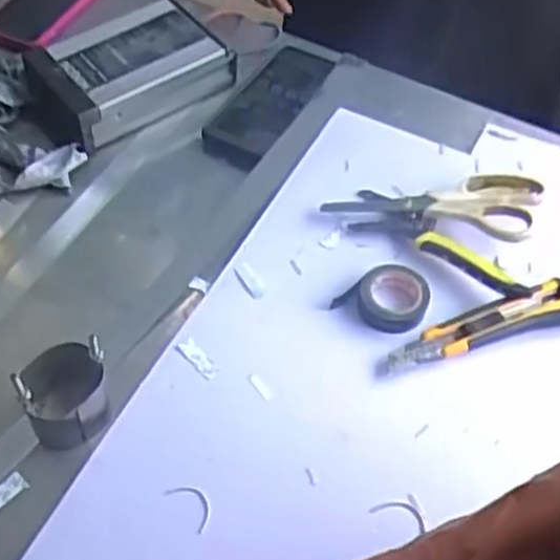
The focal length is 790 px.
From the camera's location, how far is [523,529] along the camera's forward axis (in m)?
0.378

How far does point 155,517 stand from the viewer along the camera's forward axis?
0.533m

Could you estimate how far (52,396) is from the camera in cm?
58.3

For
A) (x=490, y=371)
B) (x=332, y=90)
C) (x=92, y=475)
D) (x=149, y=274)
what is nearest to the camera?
(x=92, y=475)

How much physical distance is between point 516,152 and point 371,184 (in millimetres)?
141

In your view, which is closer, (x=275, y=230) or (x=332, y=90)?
(x=275, y=230)

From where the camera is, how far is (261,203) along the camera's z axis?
73.5 cm

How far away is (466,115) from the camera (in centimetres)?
81.2

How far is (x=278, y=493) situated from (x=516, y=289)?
0.252m

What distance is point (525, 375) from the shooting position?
62.3 cm

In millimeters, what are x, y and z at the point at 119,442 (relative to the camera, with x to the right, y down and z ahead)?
(-118, 118, 566)

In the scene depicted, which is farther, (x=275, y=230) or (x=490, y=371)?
(x=275, y=230)

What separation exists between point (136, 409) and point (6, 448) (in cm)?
10.1

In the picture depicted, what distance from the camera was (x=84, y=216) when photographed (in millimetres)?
752

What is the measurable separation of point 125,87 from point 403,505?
46.3cm

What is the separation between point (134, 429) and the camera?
57.0cm

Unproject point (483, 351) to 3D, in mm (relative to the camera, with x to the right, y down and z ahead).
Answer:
(159, 56, 624)

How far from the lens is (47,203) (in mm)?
737

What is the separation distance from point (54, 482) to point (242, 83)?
1.584 feet

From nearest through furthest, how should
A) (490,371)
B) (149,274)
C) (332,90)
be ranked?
(490,371) < (149,274) < (332,90)

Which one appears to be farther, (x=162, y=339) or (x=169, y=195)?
(x=169, y=195)

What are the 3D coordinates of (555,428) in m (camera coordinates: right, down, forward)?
(0.203, 0.110, 0.592)

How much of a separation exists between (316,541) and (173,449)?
0.120 m
